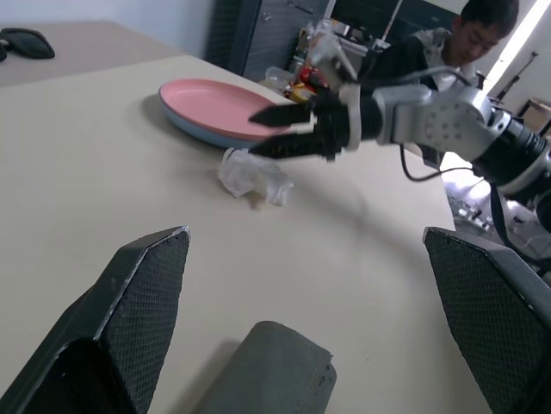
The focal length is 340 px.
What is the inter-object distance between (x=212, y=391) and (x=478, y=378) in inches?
5.77

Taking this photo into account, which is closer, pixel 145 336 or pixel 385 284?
pixel 145 336

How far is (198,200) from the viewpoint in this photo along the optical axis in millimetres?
346

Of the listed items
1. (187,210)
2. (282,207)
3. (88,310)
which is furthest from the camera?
(282,207)

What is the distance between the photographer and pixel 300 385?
0.187 m

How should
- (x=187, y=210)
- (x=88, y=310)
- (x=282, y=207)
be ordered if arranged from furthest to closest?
(x=282, y=207) > (x=187, y=210) > (x=88, y=310)

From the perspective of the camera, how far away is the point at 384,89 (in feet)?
1.168

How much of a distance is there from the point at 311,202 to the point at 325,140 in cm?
9.0

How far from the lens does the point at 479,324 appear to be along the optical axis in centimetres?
7.4

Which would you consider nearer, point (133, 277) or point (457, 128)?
point (133, 277)

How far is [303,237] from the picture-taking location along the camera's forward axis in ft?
1.157

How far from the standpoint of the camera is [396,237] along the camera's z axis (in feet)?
1.347

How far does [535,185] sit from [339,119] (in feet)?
0.705

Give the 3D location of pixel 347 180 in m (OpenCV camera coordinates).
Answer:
(0.103, -0.041, 0.490)

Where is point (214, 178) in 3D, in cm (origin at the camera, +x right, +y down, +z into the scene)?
(-7.0, -3.4, 38.8)

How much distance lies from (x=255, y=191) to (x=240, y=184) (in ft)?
0.087

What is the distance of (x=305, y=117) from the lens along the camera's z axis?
0.383 meters

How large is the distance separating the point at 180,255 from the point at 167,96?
43.8cm

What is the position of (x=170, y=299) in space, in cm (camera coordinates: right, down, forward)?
(-2.7, 2.3, 8.6)

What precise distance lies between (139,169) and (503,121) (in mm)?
377

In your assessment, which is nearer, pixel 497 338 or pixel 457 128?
pixel 497 338

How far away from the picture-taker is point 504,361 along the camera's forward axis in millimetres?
66

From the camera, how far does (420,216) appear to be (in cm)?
47.5
